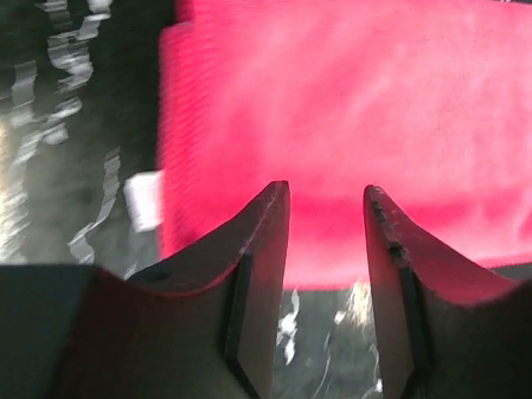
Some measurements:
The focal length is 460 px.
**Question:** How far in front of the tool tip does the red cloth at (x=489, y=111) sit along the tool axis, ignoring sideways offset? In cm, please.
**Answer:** The approach-axis offset between the TCP and the red cloth at (x=489, y=111) is 10.6 cm.

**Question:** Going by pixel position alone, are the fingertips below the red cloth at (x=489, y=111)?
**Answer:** Yes.

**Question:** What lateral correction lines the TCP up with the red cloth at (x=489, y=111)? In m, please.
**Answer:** The left/right gap between the gripper fingers and the red cloth at (x=489, y=111) measures 0.093 m right.

